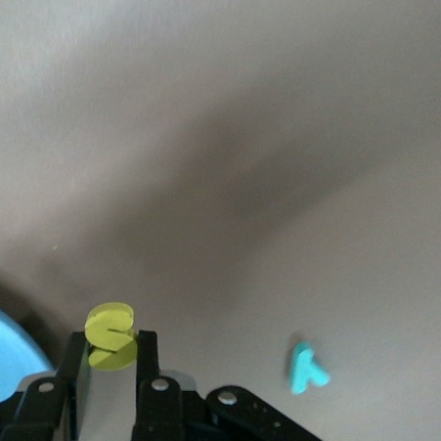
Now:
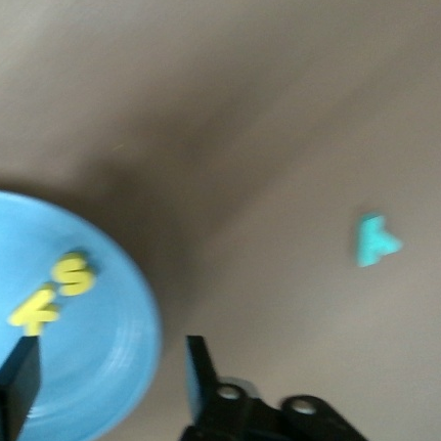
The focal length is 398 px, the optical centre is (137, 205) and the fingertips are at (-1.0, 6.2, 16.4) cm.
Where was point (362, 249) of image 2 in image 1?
[295, 376]
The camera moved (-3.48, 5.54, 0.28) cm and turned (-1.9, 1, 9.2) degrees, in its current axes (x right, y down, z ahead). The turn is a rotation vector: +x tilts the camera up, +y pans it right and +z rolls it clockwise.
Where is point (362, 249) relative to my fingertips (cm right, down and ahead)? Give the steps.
Same point in image 1: (295, 376)
Lens distortion: small
Corrected for the turn = (295, 376) rotated by (1.9, -1, -9.2) degrees = (309, 333)
Parallax in y = 333 - 249 = 84 px
Pixels from centre = 333 - 205 = 128 px
Depth = (focal length * move down - pixels from centre * move ahead) / parallax = (398 * 5.54 - 128 * 0.28) / 84 = (2204.92 - 35.84) / 84 = 2169.08 / 84 = 25.8 cm
Right of the camera ≈ 14.8 cm
Down from the camera ≈ 2.9 cm
Offset = (right, down, depth) - fingertips = (14.8, 2.9, 25.8) - (-1.0, 6.2, 16.4) = (15.8, -3.3, 9.4) cm
Between the fingers? no
